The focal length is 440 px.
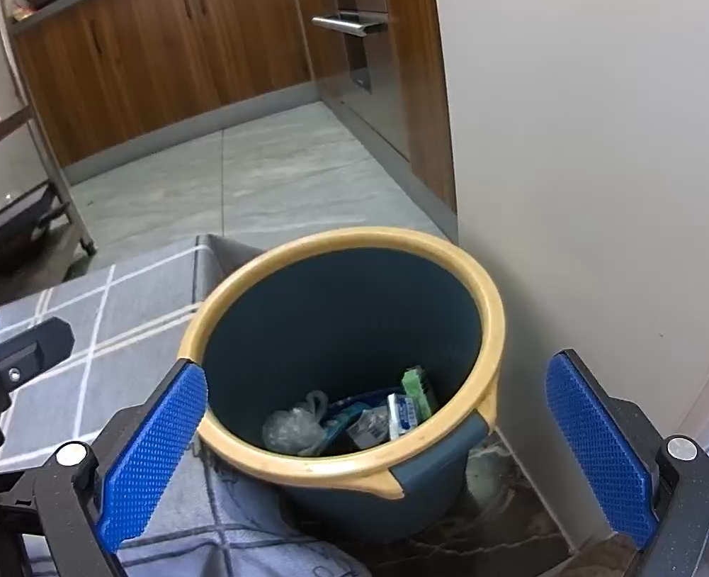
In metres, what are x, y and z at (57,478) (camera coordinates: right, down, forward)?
(-0.054, 0.036, 0.061)

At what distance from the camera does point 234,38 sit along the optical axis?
149.6cm

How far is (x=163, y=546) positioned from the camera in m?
0.243

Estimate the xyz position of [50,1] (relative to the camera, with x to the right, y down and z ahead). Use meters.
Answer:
(-1.341, -1.161, 1.218)

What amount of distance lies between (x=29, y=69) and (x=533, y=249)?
199.2 centimetres

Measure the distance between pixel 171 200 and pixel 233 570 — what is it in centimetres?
121.0

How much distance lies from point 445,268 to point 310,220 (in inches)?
25.89

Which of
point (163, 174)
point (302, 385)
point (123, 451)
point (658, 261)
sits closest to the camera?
point (123, 451)

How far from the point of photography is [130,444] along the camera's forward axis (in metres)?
0.075

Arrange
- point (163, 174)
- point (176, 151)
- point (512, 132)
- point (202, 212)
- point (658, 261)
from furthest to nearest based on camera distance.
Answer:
point (176, 151)
point (163, 174)
point (202, 212)
point (512, 132)
point (658, 261)

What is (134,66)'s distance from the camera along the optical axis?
1.435m

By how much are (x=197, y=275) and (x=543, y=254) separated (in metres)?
0.365

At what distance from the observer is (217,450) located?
264mm

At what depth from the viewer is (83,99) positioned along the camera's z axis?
1.440m

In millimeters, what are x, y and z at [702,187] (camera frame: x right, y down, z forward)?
(145, -38, 136)

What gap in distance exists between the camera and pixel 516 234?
1.037ft

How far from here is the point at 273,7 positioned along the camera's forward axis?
1458 mm

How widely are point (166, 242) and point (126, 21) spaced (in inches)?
41.01

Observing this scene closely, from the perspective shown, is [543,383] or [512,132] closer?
[512,132]

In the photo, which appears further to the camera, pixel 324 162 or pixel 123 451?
pixel 324 162

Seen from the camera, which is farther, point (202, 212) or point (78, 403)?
point (202, 212)

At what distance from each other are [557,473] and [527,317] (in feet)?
0.559

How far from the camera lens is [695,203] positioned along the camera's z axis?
5.62 inches
